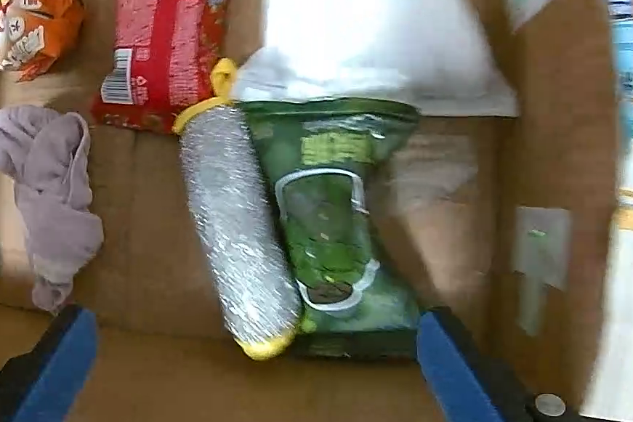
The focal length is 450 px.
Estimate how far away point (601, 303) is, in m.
0.105
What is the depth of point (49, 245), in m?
0.208
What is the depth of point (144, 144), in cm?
24.4
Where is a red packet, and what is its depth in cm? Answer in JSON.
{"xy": [171, 36], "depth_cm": 20.9}
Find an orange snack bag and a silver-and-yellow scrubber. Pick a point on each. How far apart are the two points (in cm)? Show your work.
Orange snack bag: pixel (34, 15), depth ≈ 20.8 cm
Silver-and-yellow scrubber: pixel (237, 219), depth ≈ 19.0 cm
Offset in the image plane ≈ 15.4 cm
Depth offset = 20.8 − 19.0 = 1.8 cm
Total distance = √(offset in the image plane² + depth offset²) = √(15.4² + 1.8²) = 15.5 cm
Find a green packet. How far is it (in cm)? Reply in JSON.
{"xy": [327, 225], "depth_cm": 17.4}
